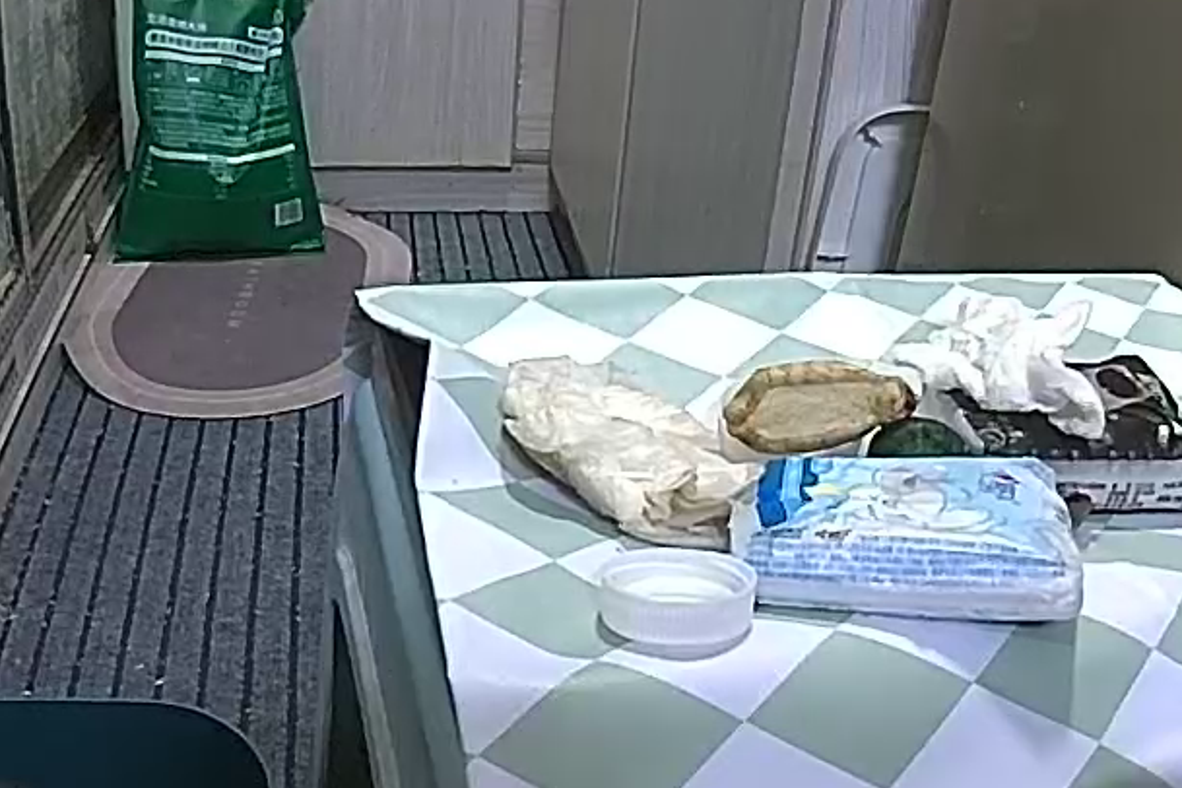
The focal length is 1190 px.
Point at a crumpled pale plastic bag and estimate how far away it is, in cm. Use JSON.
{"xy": [612, 443], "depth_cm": 27.8}
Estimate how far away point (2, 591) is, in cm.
91.3
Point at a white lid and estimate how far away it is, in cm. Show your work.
Pixel: (674, 594)
Edge pixels: (597, 601), (754, 610)
Span in pixels = sqrt((754 - 597)^2 + (610 - 601)^2) = 157 px
True span ≈ 3.2 cm
Distance = focal length * true span / span in pixels = 1190 * 3.2 / 157 = 24.3 cm
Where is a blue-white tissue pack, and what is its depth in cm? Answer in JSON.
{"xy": [922, 536], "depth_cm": 23.6}
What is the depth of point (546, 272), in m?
1.502
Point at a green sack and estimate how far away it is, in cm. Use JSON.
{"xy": [224, 94], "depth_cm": 139.1}
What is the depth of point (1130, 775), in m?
0.221
